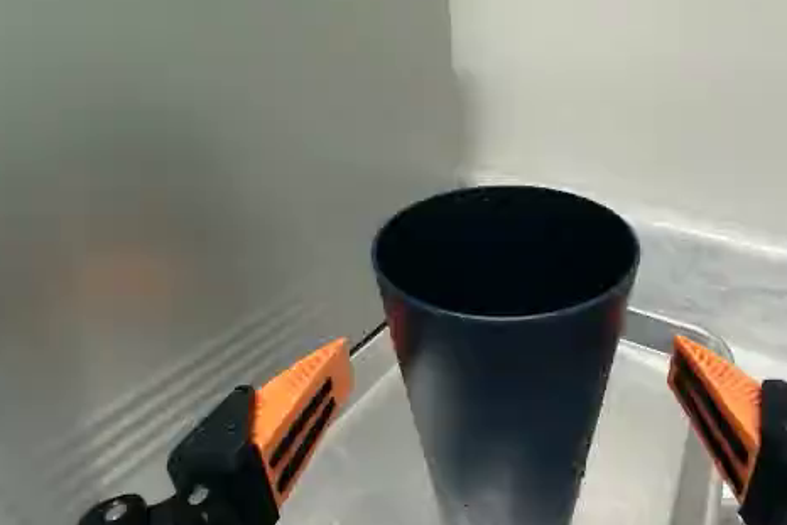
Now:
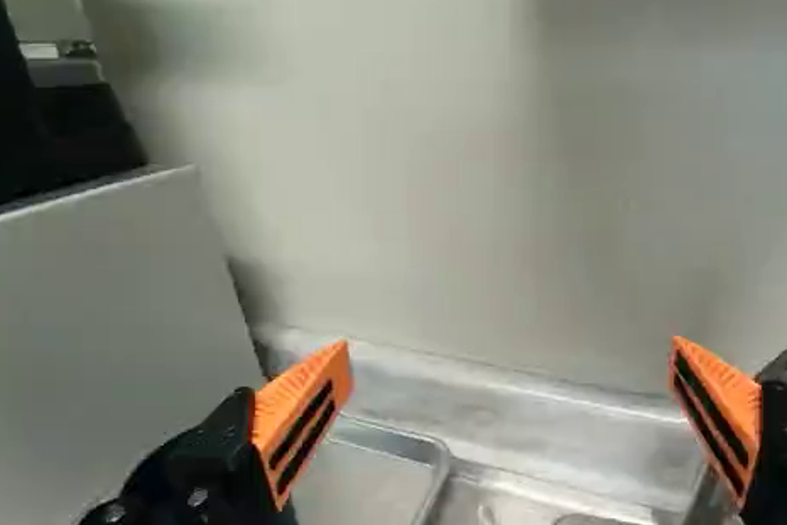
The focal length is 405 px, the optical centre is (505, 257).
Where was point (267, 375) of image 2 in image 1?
hidden
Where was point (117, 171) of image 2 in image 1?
out of view
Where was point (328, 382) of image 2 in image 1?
on the gripper
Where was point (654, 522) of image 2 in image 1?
out of view
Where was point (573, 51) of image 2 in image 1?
out of view
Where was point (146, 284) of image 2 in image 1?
out of view
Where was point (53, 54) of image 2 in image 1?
out of view
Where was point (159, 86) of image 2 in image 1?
out of view
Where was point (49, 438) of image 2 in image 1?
[237, 187]
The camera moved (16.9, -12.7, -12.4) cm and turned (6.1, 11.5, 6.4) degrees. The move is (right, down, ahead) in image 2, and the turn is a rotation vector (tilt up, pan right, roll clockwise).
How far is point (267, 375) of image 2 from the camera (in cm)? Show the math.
In image 1: hidden, so can't triangulate
Estimated depth ≈ 52.5 cm
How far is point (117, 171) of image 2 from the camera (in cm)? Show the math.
In image 1: out of view, so can't triangulate
Estimated depth ≈ 32.8 cm
